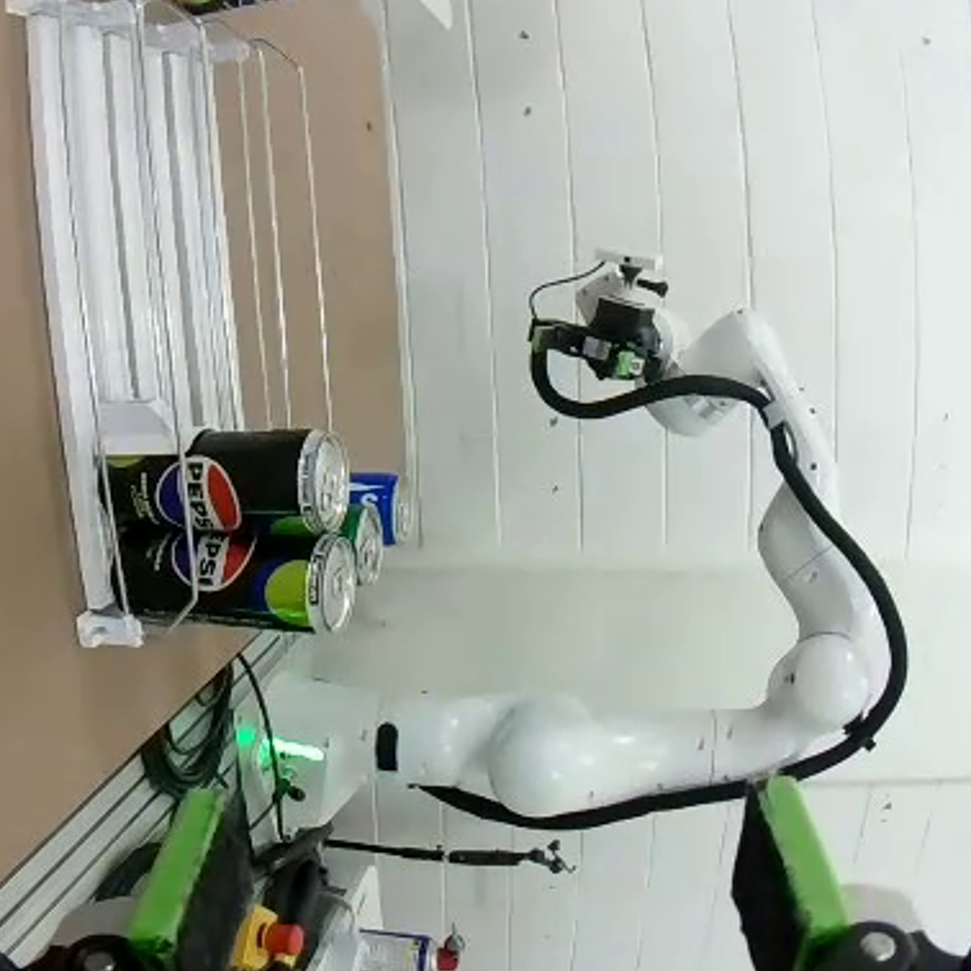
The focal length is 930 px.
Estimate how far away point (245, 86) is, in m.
0.70
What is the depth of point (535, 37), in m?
1.81
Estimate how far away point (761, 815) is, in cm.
11.6
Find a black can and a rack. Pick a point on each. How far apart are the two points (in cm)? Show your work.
Black can: pixel (245, 476), depth ≈ 48.2 cm
Rack: pixel (127, 78), depth ≈ 53.0 cm
Gap in the image plane ≈ 26.8 cm
Depth gap = 53.0 − 48.2 = 4.8 cm
Total distance = √(gap in the image plane² + depth gap²) = √(26.8² + 4.8²) = 27.2 cm
